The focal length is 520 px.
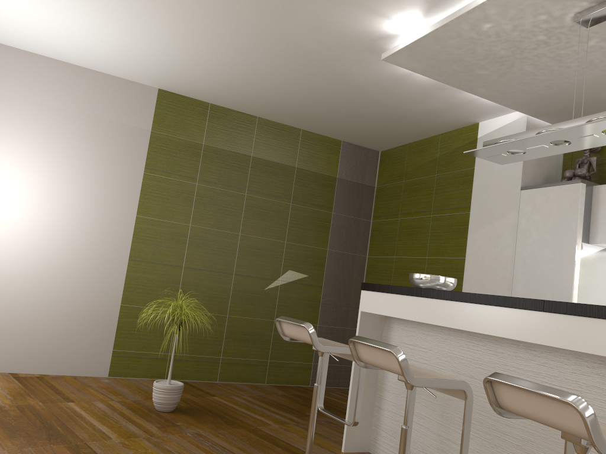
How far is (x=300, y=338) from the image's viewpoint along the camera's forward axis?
3.06m

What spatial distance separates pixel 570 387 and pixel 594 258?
5.84ft

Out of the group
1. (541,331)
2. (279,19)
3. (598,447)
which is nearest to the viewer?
(598,447)

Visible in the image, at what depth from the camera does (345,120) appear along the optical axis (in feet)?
17.3

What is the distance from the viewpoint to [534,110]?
413cm

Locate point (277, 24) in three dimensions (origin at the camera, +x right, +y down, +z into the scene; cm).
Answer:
(-17, -136, 351)

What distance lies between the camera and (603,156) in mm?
4169

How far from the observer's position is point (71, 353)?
15.2 ft

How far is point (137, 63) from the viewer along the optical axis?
4.52 metres

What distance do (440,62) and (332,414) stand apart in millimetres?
2409

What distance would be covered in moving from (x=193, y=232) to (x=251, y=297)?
897 mm

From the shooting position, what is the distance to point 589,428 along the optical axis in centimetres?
139

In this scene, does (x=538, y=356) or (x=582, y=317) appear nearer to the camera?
(x=582, y=317)

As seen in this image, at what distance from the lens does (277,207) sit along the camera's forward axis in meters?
5.58

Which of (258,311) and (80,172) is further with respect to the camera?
(258,311)

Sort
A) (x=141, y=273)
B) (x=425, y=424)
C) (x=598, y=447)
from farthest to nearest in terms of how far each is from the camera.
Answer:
(x=141, y=273) > (x=425, y=424) > (x=598, y=447)

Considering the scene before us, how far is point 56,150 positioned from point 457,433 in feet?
13.0

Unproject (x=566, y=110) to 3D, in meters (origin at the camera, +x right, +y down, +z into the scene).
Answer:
(2.03, -0.90, 4.06)

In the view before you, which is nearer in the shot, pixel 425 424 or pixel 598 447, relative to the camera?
pixel 598 447

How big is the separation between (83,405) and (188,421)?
0.77 metres

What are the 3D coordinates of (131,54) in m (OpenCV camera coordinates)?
(-1.43, -1.43, 4.35)

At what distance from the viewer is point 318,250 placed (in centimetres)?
578

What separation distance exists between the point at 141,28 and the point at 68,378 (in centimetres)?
296
